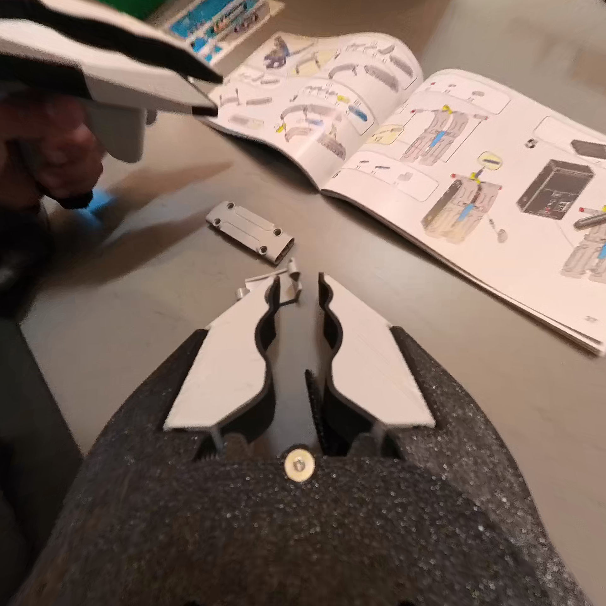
### the surface at (217, 355) further from lens than the surface at (12, 157)
a) No
b) Yes
a)

### What's the depth to the surface at (514, 21)?
a) 86.8 cm
b) 20.9 cm
c) 10.3 cm
d) 42.6 cm
b)

### Where along the depth axis is the surface at (125, 419), counting from the camera?
a) 6.4 cm
b) 10.3 cm
c) 16.5 cm
a)

### What's the camera's distance to the surface at (298, 163)?
a) 18.4 cm
b) 33.8 cm
c) 10.0 cm
a)

### Quick one: how much further out is the surface at (71, 90) than the surface at (535, 585)?
a) 9.2 cm
b) 3.6 cm
c) 5.8 cm
a)

### Give an estimate of the distance between the surface at (125, 419) and the surface at (298, 163).
a) 4.2 cm
b) 18.2 cm
c) 8.8 cm
d) 2.0 cm
b)

### Between the surface at (535, 585) and the surface at (514, 21), how far is it?
a) 70.7 cm
b) 35.2 cm
c) 284.6 cm
d) 141.8 cm
b)

